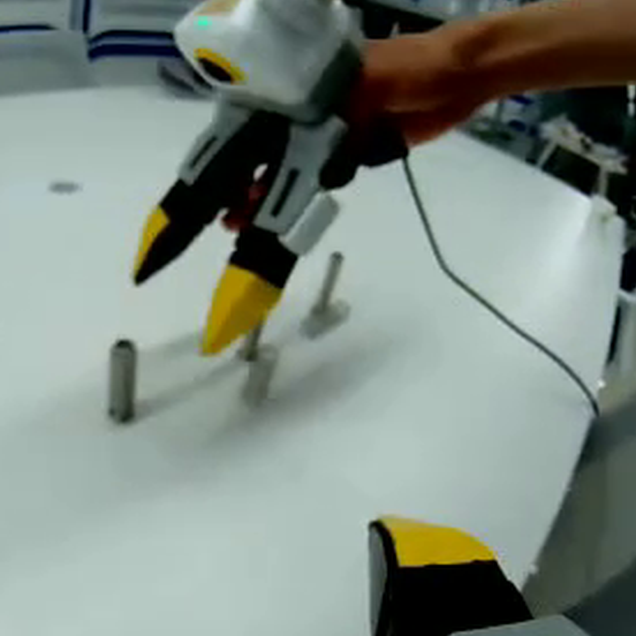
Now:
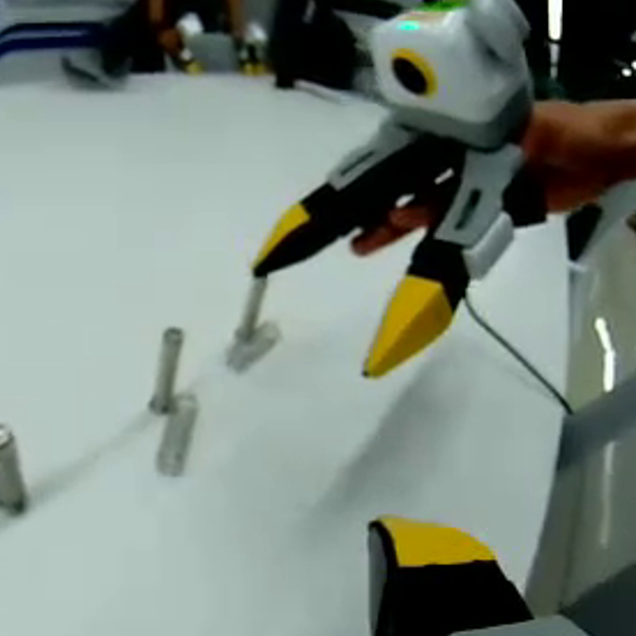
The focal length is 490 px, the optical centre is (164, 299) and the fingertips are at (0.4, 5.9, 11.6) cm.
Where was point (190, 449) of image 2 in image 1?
[268, 397]
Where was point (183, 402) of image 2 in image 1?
[265, 353]
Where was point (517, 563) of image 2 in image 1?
[522, 559]
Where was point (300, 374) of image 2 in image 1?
[364, 347]
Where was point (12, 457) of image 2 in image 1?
[131, 366]
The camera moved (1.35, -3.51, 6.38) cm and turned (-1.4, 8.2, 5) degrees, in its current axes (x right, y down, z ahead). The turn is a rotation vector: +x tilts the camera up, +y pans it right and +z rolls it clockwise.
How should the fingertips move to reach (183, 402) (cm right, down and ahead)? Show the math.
In image 1: (265, 353)
Lens distortion: small
Corrected for the turn = (265, 353) rotated by (1.4, -8.2, -5) degrees = (197, 334)
Disparity in y = 334 - 402 = -68 px
Pixels from centre = 334 - 299 = 35 px
Depth = (focal length × move down - pixels from centre × move ahead) / disparity = (490 × (-3.51) - 35 × 6.38) / (-68) = (-1719.9 - 223.3) / (-68) = -1943.2 / (-68) = 28.6 cm
Right of the camera = (x - centre x) × depth / focal length = (183 - 164) × 28.6 / 490 = 1.1 cm
Down from the camera = (y - centre y) × depth / focal length = (402 - 299) × 28.6 / 490 = 6.0 cm
Offset = (right, down, depth) - fingertips = (1.1, 6.0, 28.6) - (0.4, 5.9, 11.6) = (0.7, 0.1, 17.0) cm
Between the fingers? no
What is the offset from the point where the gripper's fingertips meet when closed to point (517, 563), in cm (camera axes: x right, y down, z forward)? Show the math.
In image 1: (522, 559)
Lens distortion: too large to triangulate
Estimated depth ≈ 20.6 cm
Right of the camera ≈ 21.3 cm
Down from the camera ≈ 15.9 cm
Offset = (right, down, depth) - fingertips = (21.3, 15.9, 20.6) - (0.4, 5.9, 11.6) = (20.9, 10.0, 9.0) cm
Between the fingers? no
